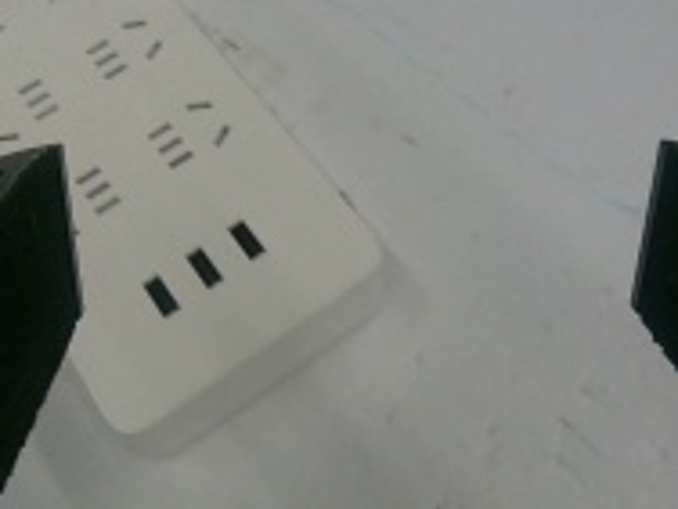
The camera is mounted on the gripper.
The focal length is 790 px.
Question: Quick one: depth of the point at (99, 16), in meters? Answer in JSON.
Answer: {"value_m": 0.255}

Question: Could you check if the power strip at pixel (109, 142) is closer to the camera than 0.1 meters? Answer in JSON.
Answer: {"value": false}

